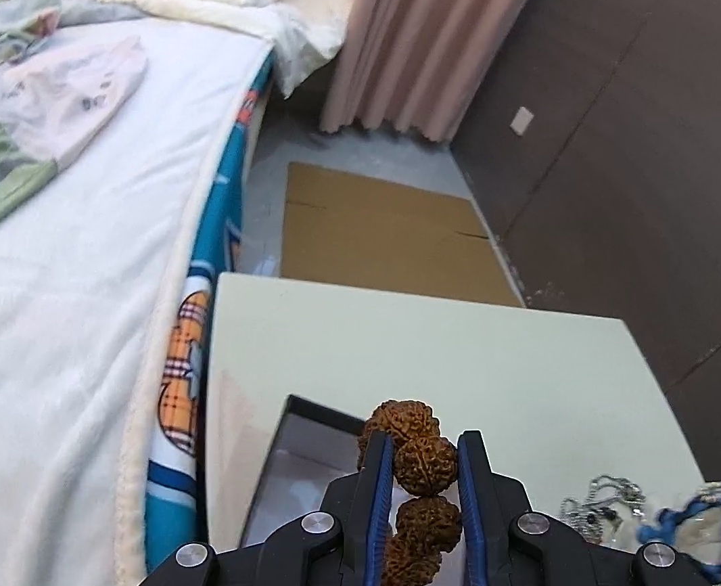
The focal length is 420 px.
> From the camera, how far is point <669, 343>? Round it.
about 68 cm
> Roughly how far is the pale table located at <420, 353> from point <628, 86> in the actual scene? Round it.
about 103 cm
> What's the distance to point <673, 317> from the camera position? Round it.
about 67 cm
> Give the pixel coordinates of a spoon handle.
spoon handle not visible
